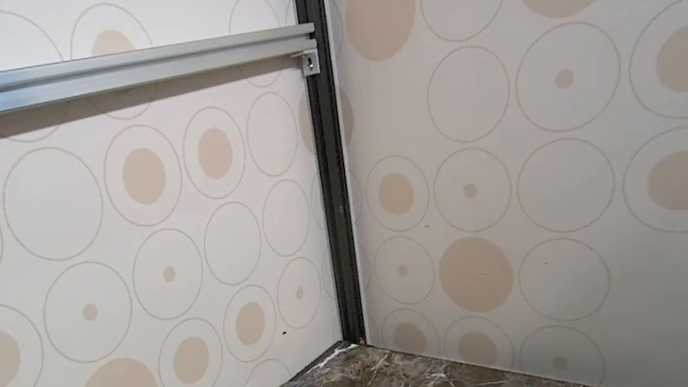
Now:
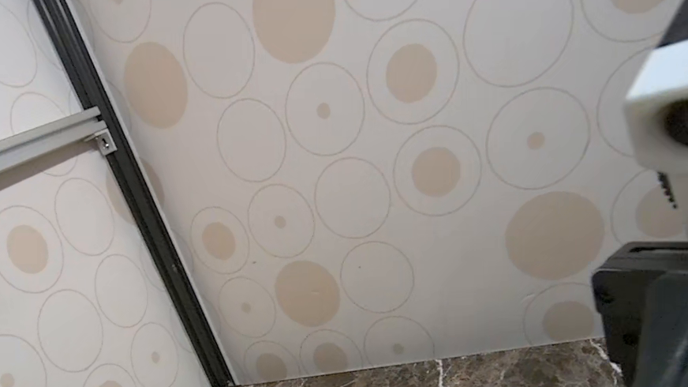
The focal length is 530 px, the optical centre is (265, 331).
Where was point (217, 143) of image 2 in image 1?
[427, 89]
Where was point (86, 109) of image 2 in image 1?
[301, 23]
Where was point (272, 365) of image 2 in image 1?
[411, 336]
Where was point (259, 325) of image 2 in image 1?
[410, 292]
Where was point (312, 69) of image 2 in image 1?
[568, 28]
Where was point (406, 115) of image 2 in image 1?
[668, 106]
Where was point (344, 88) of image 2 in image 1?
[599, 58]
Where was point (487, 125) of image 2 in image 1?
out of view
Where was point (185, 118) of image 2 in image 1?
[401, 54]
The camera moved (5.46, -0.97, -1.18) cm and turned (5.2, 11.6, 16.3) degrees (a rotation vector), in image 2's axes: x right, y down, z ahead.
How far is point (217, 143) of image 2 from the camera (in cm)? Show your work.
In image 1: (427, 89)
Lens distortion: small, but non-square pixels can throw off triangulation
Estimated depth ≈ 75.1 cm
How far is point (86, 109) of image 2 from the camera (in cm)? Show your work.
In image 1: (301, 23)
Lens distortion: small, but non-square pixels can throw off triangulation
Estimated depth ≈ 77.5 cm
